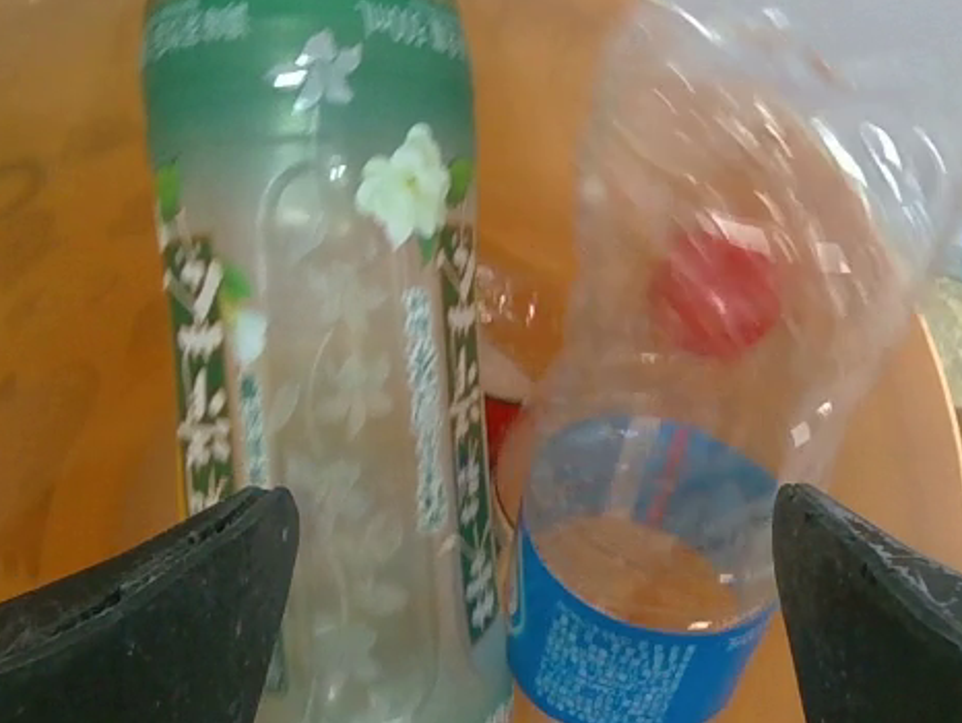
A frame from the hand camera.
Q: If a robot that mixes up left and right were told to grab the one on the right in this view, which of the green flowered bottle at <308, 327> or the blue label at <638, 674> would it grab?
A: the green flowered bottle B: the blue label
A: A
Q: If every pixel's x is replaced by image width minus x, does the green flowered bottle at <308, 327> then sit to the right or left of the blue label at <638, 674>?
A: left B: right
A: B
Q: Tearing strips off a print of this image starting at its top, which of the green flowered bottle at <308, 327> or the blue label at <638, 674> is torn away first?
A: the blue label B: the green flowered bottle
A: B
